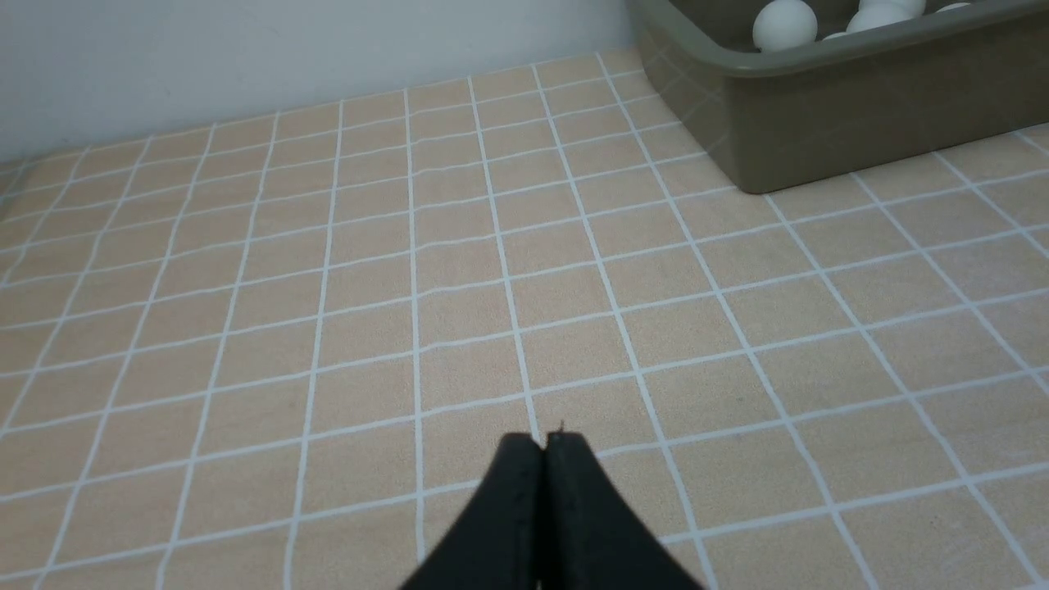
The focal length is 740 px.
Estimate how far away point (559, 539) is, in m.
0.088
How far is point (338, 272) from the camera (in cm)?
39.8
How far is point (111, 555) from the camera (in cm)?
28.2
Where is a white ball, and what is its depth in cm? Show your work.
Location: (774, 29)
Opposite edges: (753, 25), (817, 25)
Apparent size = 817 - 753 = 64 px
Physical size ≈ 3.9 cm
Depth = focal length × physical size / apparent size = 740 × 3.9 / 64 = 45.1 cm
